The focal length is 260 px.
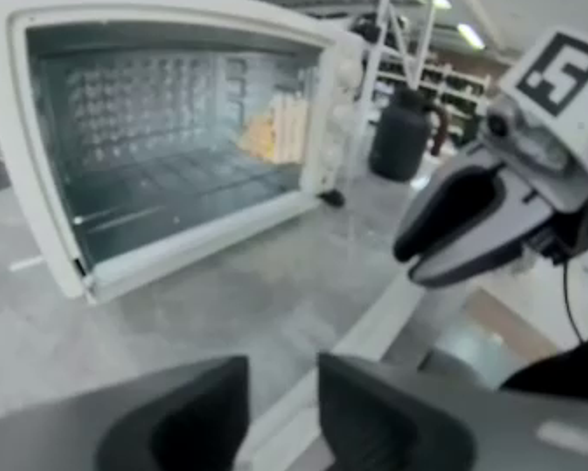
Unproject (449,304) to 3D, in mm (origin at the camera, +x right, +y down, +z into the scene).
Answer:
(197, 88, 303)

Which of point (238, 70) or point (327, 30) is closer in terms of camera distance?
point (327, 30)

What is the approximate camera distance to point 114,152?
1.223ft

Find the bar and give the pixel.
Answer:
(376, 341)

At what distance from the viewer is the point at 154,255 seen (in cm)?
24.4

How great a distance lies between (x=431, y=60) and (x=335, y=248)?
697.8 cm

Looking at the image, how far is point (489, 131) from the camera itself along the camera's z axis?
160 mm

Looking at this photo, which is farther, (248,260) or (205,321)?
(248,260)

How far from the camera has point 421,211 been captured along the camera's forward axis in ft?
0.640

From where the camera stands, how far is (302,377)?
0.686 feet

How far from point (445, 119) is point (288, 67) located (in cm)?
35.9

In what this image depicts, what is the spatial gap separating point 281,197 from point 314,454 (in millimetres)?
316

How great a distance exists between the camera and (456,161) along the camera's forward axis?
0.191m

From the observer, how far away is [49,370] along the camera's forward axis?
157 millimetres

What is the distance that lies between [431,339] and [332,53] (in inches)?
14.26

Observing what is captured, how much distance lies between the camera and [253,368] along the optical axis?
20.9cm

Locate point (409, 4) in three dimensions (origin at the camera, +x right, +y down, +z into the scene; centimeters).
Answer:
(84.1, -162.7, 140.8)

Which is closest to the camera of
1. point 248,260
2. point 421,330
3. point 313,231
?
point 421,330
